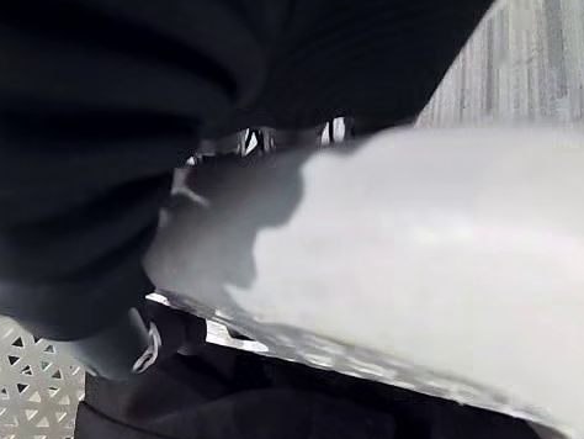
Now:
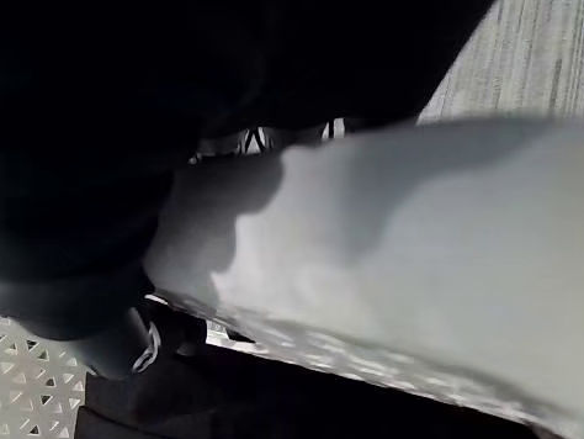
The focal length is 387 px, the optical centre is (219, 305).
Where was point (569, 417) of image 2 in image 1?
on the gripper
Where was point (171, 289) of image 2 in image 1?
on the gripper
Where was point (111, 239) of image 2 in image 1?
on the gripper
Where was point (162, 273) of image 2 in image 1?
on the gripper
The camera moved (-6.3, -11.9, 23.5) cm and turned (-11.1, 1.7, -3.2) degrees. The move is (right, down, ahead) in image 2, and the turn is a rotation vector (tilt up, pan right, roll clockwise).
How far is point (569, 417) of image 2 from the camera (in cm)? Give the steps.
In image 1: it moves with the camera, so can't triangulate
Depth by eye ~ 5.2 cm
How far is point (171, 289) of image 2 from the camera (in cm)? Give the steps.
In image 1: it moves with the camera, so can't triangulate
Depth by eye ~ 8.6 cm
